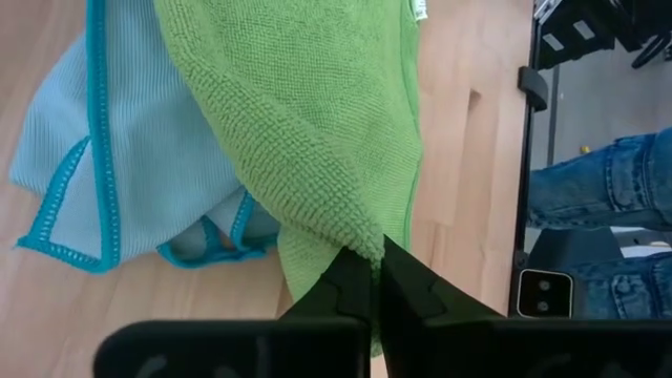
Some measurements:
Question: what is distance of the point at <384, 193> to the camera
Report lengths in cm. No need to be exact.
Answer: 19

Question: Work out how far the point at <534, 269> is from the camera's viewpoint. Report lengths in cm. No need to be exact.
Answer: 31

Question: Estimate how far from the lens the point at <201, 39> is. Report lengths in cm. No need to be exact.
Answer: 12

